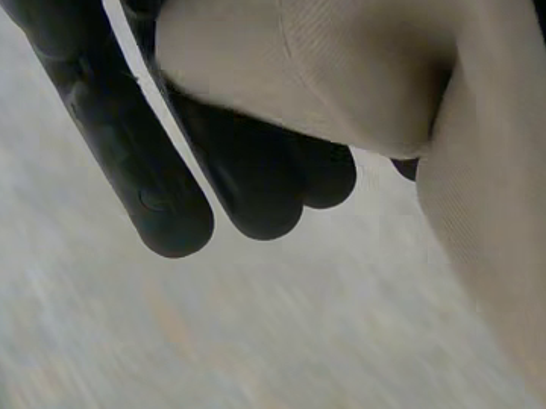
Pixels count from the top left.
<question>How far away from the viewer does pixel (322, 379) sit (inches)? Number only.</question>
<answer>23</answer>
<question>Checking: how far is pixel (407, 374) from pixel (3, 56) (inches)? Number only.</question>
<answer>27</answer>
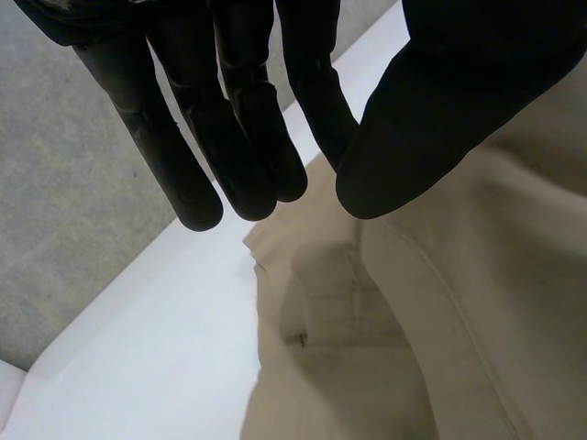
<question>How far away from the viewer does pixel (197, 352) sit (inches)? Number only.</question>
<answer>13</answer>
<question>Checking: how far is pixel (17, 346) from pixel (215, 245) (inches)? Number only.</question>
<answer>16</answer>
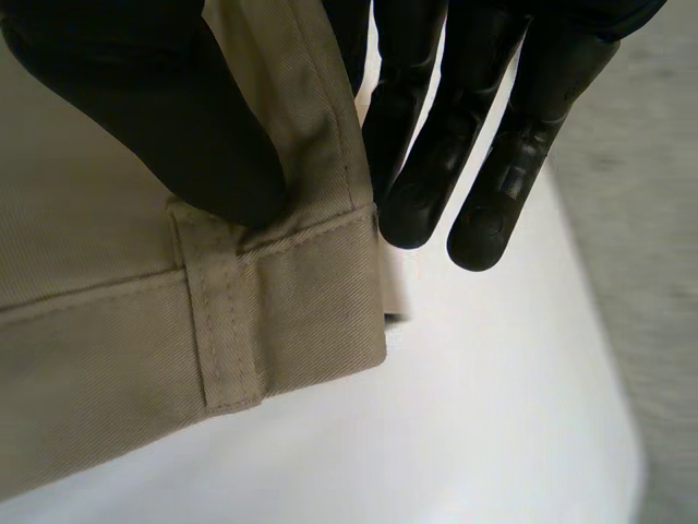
<question>How far away from the viewer does pixel (389, 436) sit (inches)? Number only.</question>
<answer>10</answer>
<question>Checking: how far is pixel (665, 489) from pixel (657, 459) (inches)? Number only.</question>
<answer>2</answer>
